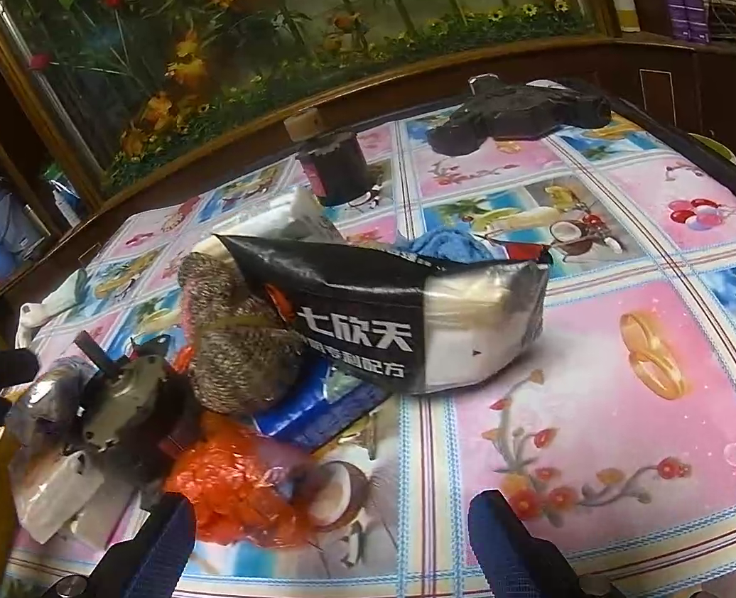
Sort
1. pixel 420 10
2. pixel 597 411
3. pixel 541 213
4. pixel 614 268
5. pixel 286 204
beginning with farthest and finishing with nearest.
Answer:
1. pixel 420 10
2. pixel 541 213
3. pixel 614 268
4. pixel 286 204
5. pixel 597 411

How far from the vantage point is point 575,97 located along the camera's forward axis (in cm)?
37.1

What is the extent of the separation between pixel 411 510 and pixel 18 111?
1951 millimetres

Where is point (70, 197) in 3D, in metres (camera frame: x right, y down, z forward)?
(-1.082, -0.438, 1.335)

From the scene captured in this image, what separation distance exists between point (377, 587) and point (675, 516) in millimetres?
108

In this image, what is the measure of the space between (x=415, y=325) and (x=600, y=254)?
146mm

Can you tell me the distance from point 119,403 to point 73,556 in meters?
0.107

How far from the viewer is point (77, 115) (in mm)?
1214

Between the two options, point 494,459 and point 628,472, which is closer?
point 628,472

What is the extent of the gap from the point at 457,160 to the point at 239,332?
0.303 meters

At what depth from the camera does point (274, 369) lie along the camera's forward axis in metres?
0.165

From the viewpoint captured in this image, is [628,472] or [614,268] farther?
[614,268]

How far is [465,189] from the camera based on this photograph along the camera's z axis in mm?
341

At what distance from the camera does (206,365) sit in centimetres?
16.0

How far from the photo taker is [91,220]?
1321 millimetres

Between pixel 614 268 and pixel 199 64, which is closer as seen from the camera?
pixel 614 268

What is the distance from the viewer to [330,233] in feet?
0.613

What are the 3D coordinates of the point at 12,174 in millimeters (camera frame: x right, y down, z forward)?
(-1317, -563, 1219)

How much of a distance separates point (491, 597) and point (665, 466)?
0.257 ft

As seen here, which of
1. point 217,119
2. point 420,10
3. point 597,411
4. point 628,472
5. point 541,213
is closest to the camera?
point 628,472

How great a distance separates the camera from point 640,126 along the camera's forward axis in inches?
13.71

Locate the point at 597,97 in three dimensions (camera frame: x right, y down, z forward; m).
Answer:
(0.228, -0.211, 0.361)

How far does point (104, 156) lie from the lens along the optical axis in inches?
51.86
